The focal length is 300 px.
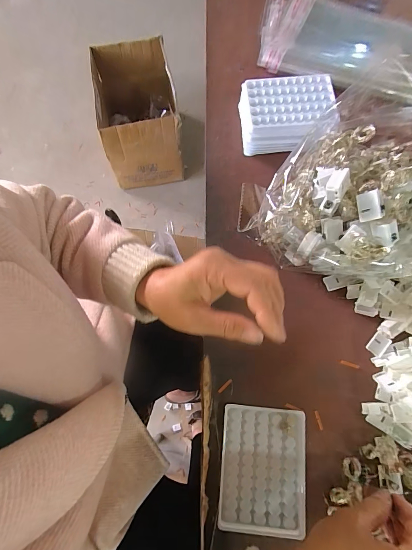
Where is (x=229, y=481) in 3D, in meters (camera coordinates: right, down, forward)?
(0.027, 0.237, 0.328)

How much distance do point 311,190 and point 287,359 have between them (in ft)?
0.667

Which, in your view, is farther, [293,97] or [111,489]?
[293,97]

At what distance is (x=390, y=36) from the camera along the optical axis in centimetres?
53.4

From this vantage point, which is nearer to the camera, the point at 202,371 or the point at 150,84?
the point at 202,371

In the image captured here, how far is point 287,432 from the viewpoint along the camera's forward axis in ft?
1.122

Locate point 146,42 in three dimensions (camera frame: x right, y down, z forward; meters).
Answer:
(-0.214, -0.819, 1.109)

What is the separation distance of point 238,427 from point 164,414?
2.441 feet

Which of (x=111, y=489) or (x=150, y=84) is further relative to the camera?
(x=150, y=84)

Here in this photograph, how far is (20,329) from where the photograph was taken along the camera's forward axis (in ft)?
0.702

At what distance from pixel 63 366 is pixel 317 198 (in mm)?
307

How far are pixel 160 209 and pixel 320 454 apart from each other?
3.586 feet

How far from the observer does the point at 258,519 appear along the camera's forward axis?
31.6cm

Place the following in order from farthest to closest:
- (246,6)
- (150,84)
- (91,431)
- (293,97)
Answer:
(150,84) → (246,6) → (293,97) → (91,431)

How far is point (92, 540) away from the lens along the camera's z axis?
34.3 centimetres

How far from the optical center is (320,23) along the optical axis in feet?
1.763

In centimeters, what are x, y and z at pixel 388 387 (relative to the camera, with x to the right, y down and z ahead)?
(21.5, 13.5, 35.7)

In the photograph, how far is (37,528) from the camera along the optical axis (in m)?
0.173

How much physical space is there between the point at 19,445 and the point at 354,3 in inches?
30.26

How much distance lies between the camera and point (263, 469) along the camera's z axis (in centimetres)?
33.1

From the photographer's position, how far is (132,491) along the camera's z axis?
1.250 feet

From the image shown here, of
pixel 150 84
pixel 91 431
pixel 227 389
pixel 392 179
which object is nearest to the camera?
pixel 91 431

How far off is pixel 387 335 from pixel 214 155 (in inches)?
13.39
